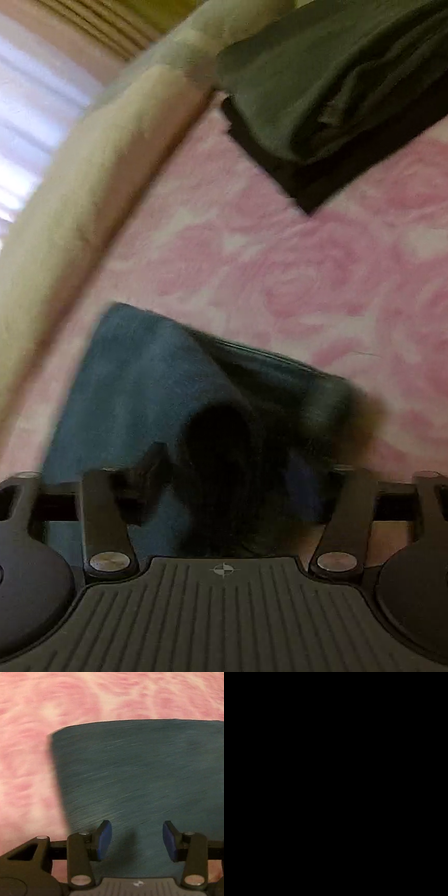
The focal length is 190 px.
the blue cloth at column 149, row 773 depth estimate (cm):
23.8
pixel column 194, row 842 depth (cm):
8.7
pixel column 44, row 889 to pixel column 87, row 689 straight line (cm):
27.8
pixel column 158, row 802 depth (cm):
23.3
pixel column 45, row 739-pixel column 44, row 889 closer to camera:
pixel column 44, row 889
